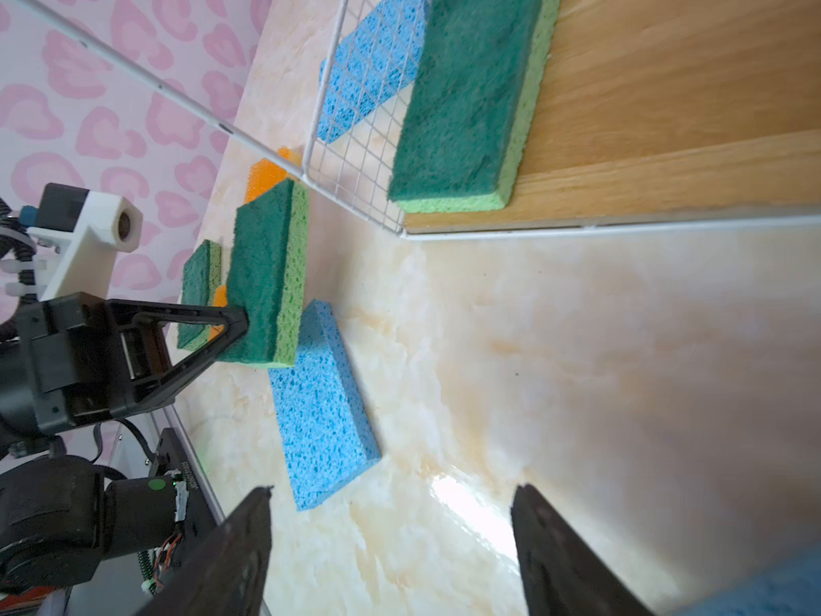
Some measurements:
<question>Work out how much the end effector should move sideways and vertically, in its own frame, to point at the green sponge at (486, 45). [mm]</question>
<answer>51 mm right / 120 mm up</answer>
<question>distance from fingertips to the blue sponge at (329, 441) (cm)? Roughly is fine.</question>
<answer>about 14 cm</answer>
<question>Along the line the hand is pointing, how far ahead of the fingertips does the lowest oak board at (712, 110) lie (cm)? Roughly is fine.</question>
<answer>about 8 cm</answer>
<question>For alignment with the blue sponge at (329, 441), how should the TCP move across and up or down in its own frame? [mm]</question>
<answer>37 mm left / 83 mm down</answer>
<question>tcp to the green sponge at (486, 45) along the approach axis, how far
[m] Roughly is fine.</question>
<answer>about 0.15 m</answer>
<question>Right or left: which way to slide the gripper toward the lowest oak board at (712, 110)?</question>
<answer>right</answer>
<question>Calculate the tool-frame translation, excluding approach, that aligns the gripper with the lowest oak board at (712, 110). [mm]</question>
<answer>117 mm right / 92 mm up</answer>
